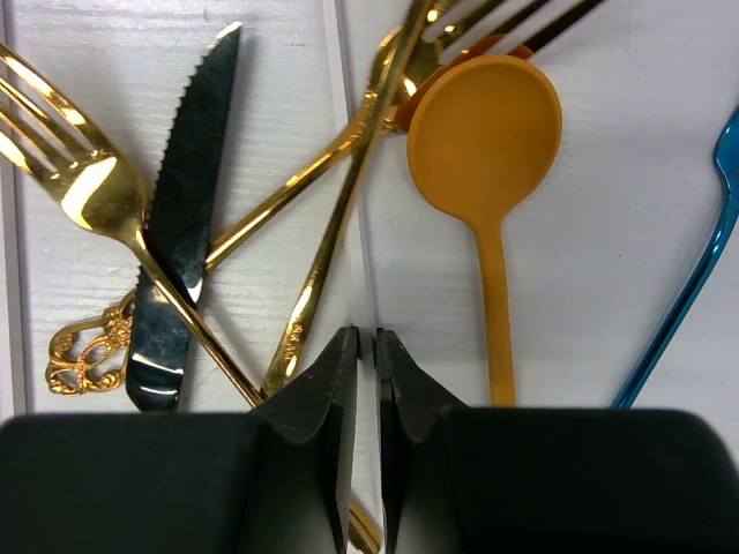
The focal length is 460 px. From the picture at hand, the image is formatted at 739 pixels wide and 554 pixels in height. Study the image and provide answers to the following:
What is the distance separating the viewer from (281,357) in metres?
0.15

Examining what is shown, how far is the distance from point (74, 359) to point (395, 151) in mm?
123

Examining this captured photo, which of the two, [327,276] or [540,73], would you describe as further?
[327,276]

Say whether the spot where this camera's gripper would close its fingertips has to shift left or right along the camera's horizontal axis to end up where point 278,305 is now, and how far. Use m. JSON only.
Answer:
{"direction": "left", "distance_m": 0.027}

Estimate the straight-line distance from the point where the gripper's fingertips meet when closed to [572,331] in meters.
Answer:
0.07

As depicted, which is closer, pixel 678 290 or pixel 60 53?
pixel 60 53

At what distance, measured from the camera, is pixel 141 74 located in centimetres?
11.8

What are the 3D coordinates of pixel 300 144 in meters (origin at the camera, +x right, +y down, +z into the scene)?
(-0.018, -0.036, 0.126)

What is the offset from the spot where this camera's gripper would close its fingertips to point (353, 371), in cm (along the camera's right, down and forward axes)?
(-0.3, 0.5, -2.7)

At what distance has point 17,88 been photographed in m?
0.12

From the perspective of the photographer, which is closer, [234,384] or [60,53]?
[60,53]

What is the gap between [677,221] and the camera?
0.14 meters

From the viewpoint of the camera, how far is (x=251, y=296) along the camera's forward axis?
0.466ft

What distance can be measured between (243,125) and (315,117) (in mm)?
20

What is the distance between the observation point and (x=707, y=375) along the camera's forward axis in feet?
0.52

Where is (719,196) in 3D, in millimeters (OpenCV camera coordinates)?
(107, -24, 136)

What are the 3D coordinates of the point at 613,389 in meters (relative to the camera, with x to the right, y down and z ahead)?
(0.088, 0.041, 0.160)

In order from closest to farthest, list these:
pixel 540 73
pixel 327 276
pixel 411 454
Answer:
pixel 411 454, pixel 540 73, pixel 327 276

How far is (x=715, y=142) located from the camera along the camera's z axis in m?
0.13

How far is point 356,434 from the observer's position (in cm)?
15.8

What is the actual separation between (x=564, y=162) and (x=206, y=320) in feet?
0.39

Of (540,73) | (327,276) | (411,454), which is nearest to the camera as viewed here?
(411,454)

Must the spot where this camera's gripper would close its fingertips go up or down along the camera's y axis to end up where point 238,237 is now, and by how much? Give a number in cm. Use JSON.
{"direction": "up", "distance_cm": 3.2}

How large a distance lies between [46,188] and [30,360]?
2.40 inches

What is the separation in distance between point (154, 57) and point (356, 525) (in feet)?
0.54

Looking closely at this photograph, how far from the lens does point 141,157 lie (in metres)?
0.13
